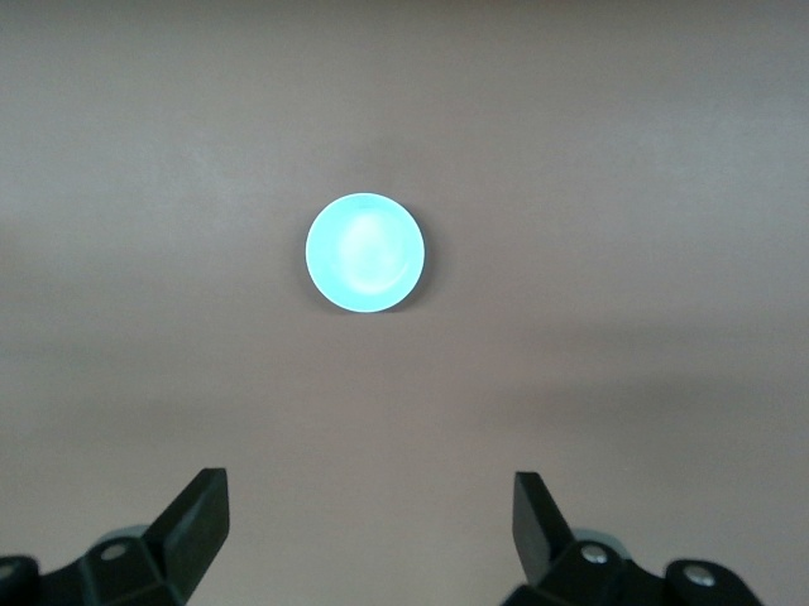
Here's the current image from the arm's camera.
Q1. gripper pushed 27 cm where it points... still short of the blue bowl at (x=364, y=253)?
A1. Yes

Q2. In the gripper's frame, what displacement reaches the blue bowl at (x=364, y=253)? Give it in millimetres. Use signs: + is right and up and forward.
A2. -32, 73, 381

